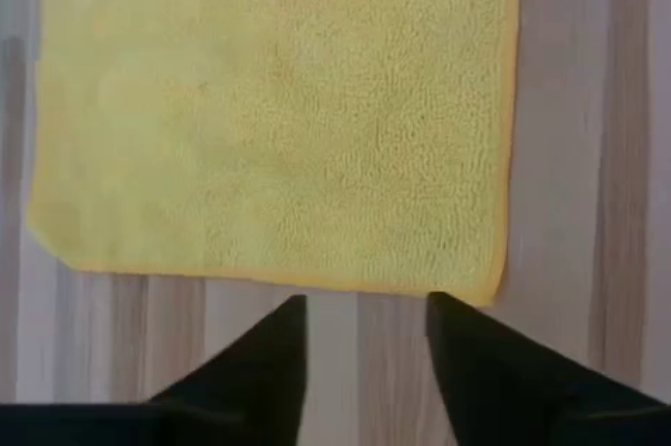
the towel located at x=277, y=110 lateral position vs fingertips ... left by 32 millimetres
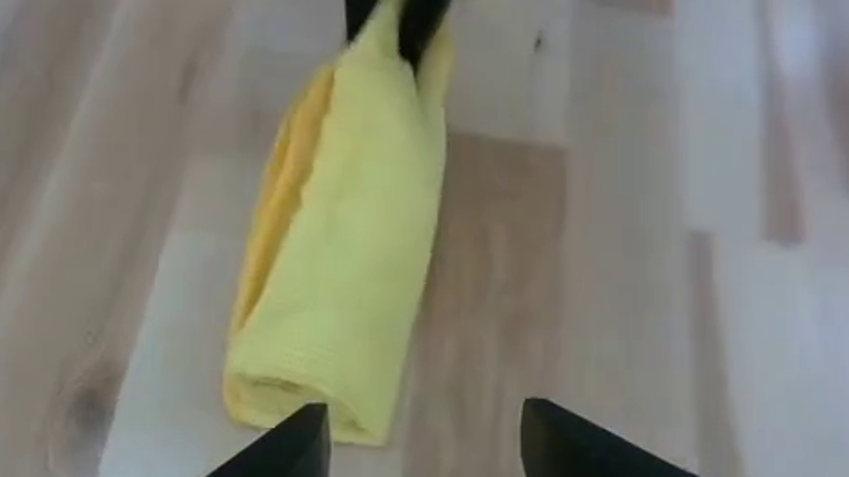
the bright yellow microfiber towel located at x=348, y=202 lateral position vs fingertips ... left by 16 millimetres
